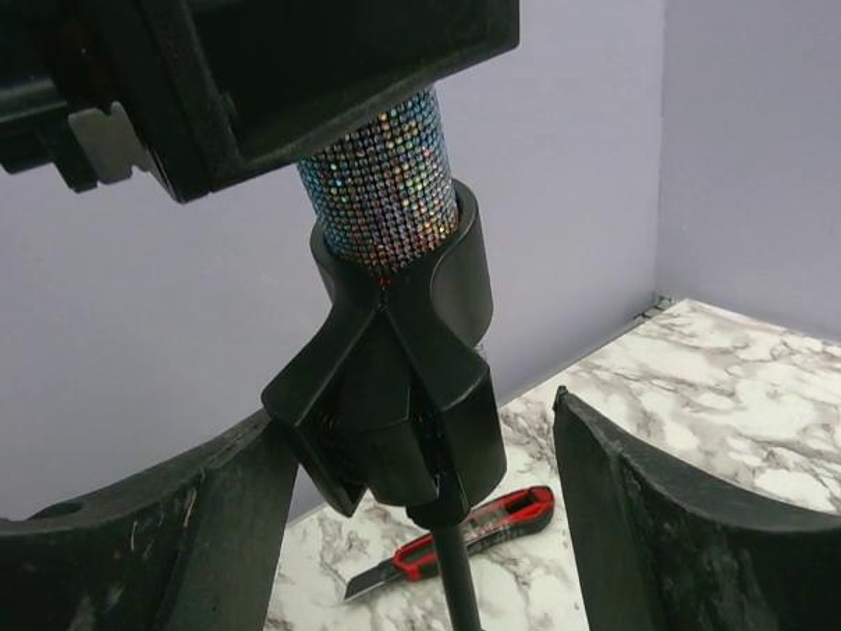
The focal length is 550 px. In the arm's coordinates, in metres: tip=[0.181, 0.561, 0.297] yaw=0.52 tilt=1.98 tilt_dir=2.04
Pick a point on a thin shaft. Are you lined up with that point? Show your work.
Thin shaft: pixel (471, 626)
Going straight down, the gripper lands at: (426, 409)
Error right in the image: about 0.001 m
Error up in the image: about 0.012 m (measured parallel to the ground, though from here the point appears below the landing spot)
Image right, in the arm's axes = (cos(yaw), sin(yaw)) = (cos(0.52), sin(0.52)) = (0.868, 0.497)
Image up, in the arm's axes = (-sin(yaw), cos(yaw)) = (-0.497, 0.868)
Move = error right * image right + error up * image up = 0.001 * (0.868, 0.497) + 0.012 * (-0.497, 0.868) = (-0.005, 0.011) m
Goal = tip + move = (0.181, 0.561) + (-0.005, 0.011) = (0.176, 0.572) m
Length of the move = sqrt((-0.005)^2 + 0.011^2) = 0.012 m
Lined up (within 0.02 m)? 0.012 < 0.02, so yes
